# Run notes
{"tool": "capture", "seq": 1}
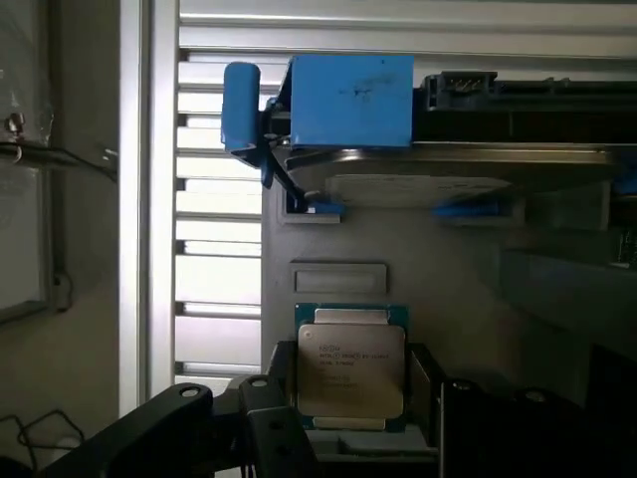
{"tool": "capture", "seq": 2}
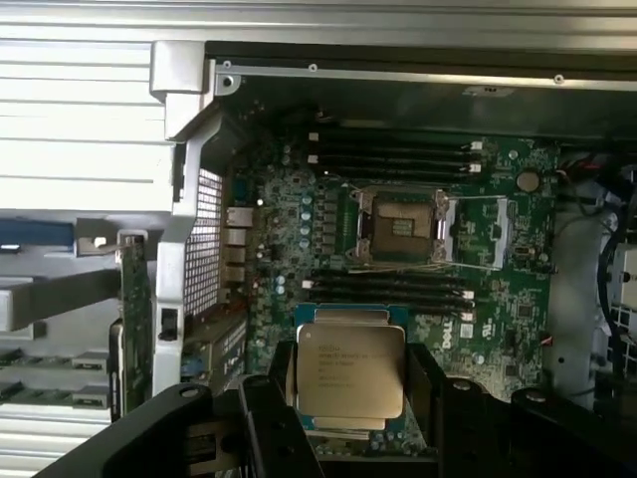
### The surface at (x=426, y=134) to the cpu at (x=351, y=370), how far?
29.1 centimetres

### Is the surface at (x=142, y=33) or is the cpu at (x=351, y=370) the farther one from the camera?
the surface at (x=142, y=33)

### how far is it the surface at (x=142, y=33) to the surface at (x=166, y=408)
43.2 centimetres

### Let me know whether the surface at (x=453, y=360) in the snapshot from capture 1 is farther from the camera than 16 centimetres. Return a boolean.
true

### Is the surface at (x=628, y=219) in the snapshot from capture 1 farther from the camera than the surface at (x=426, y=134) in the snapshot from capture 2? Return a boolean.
false

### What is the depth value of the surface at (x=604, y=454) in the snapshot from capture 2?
7.5 centimetres

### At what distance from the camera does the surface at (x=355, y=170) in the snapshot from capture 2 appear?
37.2 centimetres

